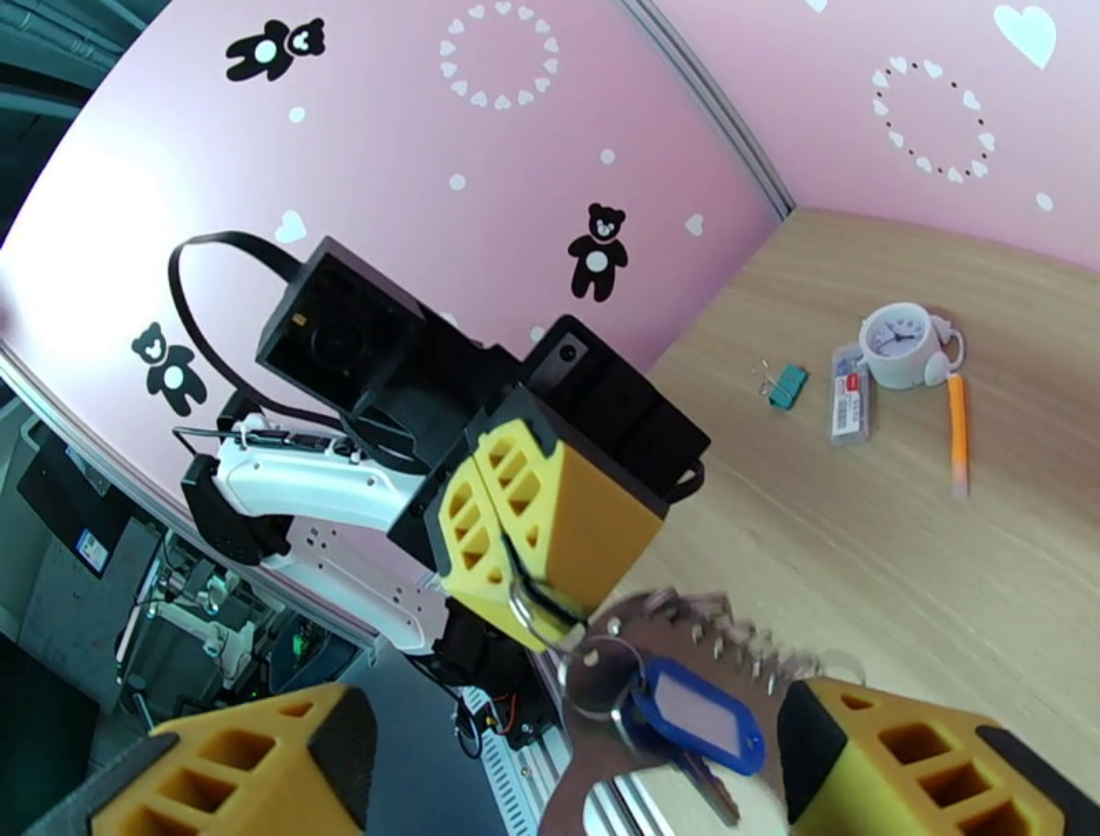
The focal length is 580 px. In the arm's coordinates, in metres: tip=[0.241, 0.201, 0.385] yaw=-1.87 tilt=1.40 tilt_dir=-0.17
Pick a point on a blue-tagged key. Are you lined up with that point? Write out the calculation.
Blue-tagged key: at (681, 707)
Spot straight below the gripper: (639, 743)
Gap right in the picture: about 0.007 m
Gap up in the picture: about 0.008 m
Picture right, in the arm's axes = (cos(yaw), sin(yaw)) = (cos(-1.87), sin(-1.87)) = (-0.295, -0.956)
Picture up, in the arm's axes = (-sin(yaw), cos(yaw)) = (0.956, -0.295)
Move = gap right * picture right + gap up * picture up = 0.007 * (-0.295, -0.956) + 0.008 * (0.956, -0.295) = (0.006, -0.009) m
Target = tip + move = (0.241, 0.201) + (0.006, -0.009) = (0.247, 0.192) m
Length of the move = sqrt(0.006^2 + (-0.009)^2) = 0.011 m
Lined up (within 0.02 m)? 0.011 < 0.02, so yes
